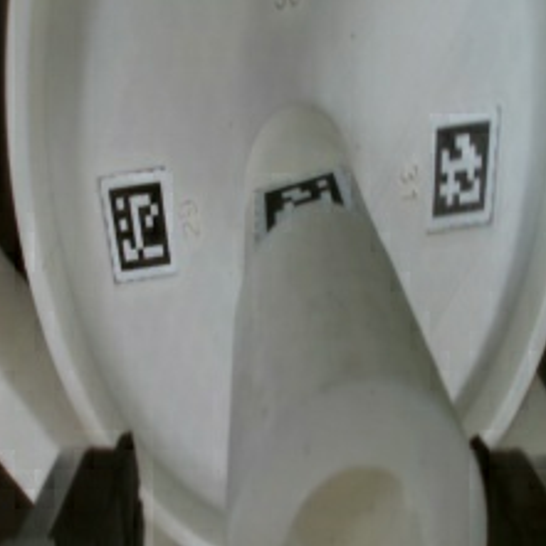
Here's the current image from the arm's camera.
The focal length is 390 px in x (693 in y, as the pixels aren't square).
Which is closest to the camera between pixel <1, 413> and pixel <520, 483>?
pixel <520, 483>
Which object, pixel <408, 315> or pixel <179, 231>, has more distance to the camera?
pixel <179, 231>
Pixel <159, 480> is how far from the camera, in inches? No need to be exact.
7
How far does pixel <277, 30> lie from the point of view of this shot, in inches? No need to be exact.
5
